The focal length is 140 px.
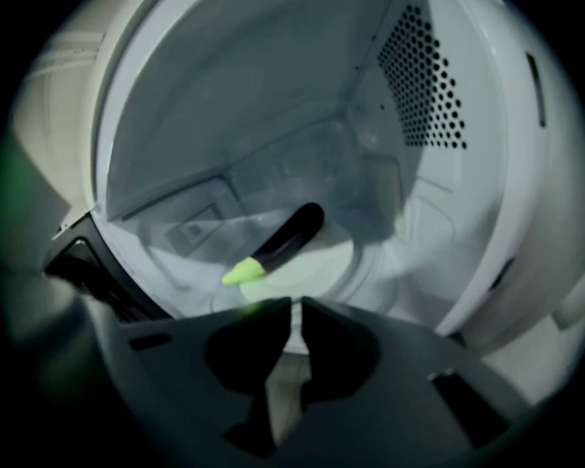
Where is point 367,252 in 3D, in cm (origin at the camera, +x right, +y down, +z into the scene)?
(7.8, 2.3, 13.7)

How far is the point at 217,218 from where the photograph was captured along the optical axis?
11.11 inches

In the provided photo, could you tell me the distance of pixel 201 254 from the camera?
0.725 ft

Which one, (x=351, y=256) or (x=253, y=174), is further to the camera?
(x=253, y=174)

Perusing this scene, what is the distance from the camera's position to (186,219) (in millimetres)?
209

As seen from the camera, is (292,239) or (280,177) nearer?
(292,239)

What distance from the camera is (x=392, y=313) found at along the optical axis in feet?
0.260

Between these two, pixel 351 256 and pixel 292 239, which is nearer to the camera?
pixel 351 256

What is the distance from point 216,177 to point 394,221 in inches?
12.56

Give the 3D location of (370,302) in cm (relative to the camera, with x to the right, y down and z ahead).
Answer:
(6.1, 5.7, 9.5)

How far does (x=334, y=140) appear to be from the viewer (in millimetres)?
197

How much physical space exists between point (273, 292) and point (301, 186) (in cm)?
19.8

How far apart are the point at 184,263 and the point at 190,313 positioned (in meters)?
0.080

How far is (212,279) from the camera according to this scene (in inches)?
8.23

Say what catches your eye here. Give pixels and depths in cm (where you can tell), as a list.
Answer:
- microwave [476, 210]
- round pale turntable [353, 260]: 13.6 cm

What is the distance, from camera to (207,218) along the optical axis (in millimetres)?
259

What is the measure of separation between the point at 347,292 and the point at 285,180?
0.225 meters

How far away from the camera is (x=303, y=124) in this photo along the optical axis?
0.182 m
